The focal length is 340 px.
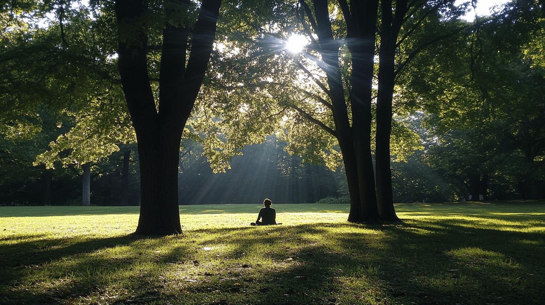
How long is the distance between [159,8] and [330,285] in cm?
723

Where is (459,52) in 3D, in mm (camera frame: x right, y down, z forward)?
(8468, -4543, 15492)

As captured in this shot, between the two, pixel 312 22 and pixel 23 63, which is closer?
pixel 23 63

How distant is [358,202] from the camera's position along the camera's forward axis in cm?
1319

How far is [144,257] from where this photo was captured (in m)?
5.72

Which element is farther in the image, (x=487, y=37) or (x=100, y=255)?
(x=487, y=37)

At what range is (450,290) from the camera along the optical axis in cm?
399

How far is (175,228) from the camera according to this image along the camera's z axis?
933 cm

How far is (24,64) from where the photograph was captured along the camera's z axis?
1041 cm

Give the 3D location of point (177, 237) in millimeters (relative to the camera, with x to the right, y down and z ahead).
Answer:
(-2325, 2085, 8430)

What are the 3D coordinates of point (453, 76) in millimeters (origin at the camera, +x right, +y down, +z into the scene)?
(8780, -3670, 16594)

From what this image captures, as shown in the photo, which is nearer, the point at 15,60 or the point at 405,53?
the point at 15,60

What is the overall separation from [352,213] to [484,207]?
21235 mm

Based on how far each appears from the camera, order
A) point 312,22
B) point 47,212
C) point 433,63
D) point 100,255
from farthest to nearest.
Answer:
point 47,212 → point 433,63 → point 312,22 → point 100,255

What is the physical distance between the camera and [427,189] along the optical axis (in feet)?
151

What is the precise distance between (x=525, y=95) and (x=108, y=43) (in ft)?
58.2

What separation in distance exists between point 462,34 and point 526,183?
3611cm

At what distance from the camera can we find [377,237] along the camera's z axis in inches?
317

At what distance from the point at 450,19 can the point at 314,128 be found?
8.03 meters

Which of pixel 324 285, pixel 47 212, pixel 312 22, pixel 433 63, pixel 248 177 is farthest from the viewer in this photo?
pixel 248 177

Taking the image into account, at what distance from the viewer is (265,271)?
15.6ft

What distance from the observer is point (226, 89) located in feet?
41.6

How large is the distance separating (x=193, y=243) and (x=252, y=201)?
159 ft
